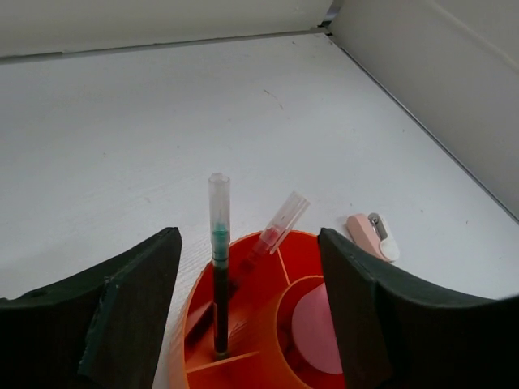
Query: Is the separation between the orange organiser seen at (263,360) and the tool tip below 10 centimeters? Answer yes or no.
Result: yes
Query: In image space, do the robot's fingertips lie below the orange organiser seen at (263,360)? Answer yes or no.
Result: no
